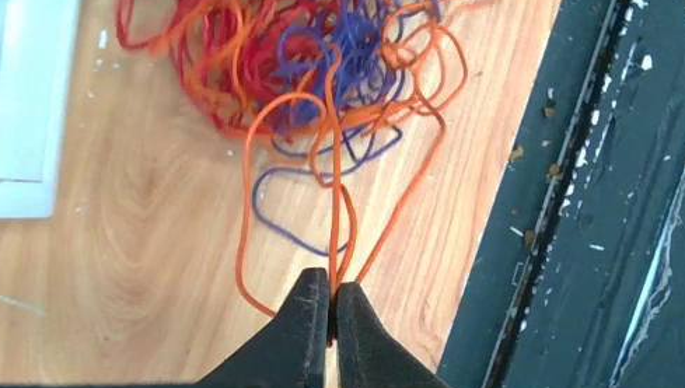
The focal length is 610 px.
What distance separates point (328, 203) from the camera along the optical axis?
1.008ft

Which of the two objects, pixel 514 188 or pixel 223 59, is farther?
pixel 514 188

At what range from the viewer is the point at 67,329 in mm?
289

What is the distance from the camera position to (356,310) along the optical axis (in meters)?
0.115

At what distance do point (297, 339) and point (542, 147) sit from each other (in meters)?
0.267

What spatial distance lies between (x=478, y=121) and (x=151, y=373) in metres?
0.210

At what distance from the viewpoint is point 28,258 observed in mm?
283

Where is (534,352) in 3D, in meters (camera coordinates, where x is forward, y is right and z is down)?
(0.335, 0.107, 0.088)

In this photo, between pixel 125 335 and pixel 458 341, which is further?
pixel 458 341

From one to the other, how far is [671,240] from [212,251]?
25.4 centimetres

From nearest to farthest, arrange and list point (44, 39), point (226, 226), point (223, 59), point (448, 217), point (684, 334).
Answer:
1. point (44, 39)
2. point (223, 59)
3. point (226, 226)
4. point (448, 217)
5. point (684, 334)

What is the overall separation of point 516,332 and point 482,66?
0.146 meters

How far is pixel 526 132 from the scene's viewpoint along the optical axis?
1.082 ft

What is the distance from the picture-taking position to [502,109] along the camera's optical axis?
321mm

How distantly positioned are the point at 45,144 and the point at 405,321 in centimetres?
19.3

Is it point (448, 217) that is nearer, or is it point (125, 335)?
point (125, 335)

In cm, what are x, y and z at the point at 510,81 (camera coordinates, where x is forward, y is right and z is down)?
(32.1, 8.8, -5.9)

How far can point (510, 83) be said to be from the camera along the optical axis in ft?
1.052

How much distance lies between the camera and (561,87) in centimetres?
33.2

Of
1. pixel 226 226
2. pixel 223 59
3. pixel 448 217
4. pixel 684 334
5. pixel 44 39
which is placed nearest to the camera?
pixel 44 39

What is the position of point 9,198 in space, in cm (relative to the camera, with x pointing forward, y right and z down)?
(23.9, -13.4, 0.2)

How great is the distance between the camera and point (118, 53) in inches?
11.20

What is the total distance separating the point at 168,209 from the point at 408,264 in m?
0.125
